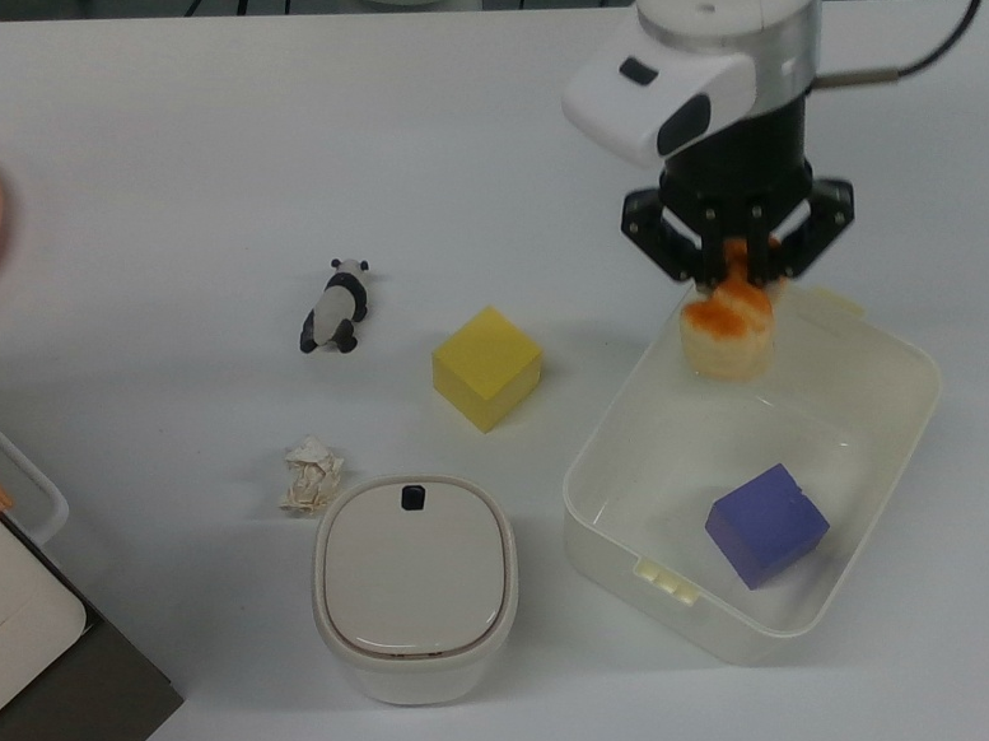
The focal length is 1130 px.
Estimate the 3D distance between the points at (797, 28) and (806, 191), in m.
0.117
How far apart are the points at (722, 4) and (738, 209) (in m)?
0.152
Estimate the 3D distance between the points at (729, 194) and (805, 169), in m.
0.062
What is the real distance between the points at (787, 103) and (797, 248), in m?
0.107
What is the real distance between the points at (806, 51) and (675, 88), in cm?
7.0
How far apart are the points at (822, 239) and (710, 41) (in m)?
0.169
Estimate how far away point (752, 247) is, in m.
0.657
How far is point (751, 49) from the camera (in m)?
0.527
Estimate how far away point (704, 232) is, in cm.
65.3
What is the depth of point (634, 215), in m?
0.657
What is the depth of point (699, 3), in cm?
51.5
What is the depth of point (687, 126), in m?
0.540
